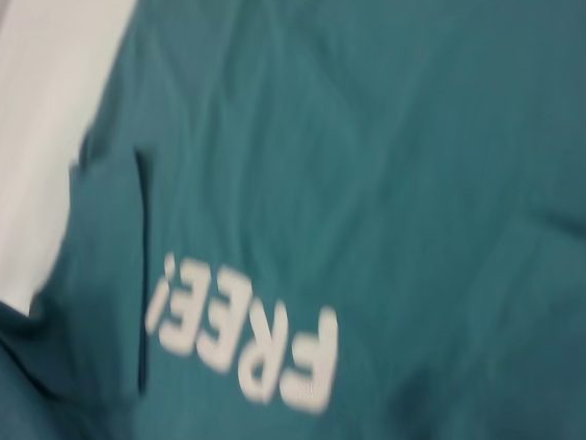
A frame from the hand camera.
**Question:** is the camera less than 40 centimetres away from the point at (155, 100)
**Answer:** No.

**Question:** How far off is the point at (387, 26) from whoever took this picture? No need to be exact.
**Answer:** 35 centimetres.

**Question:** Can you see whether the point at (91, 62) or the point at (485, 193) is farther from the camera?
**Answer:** The point at (91, 62).

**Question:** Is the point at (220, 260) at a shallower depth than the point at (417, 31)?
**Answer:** No.

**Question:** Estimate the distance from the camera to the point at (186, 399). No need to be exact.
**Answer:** 38 centimetres.

